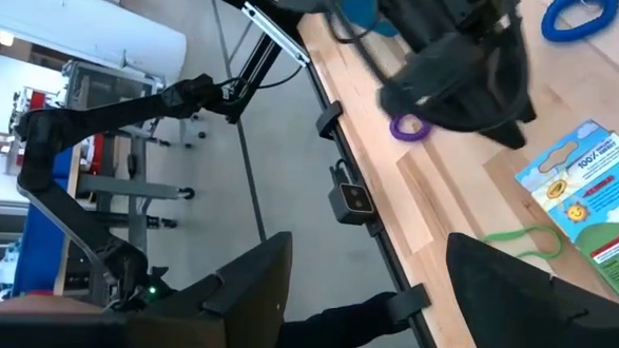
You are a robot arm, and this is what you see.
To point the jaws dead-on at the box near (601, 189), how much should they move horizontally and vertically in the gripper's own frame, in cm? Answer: Right 18.1 centimeters; down 3.2 centimeters.
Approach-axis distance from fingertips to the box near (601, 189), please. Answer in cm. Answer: 13.4 centimeters.
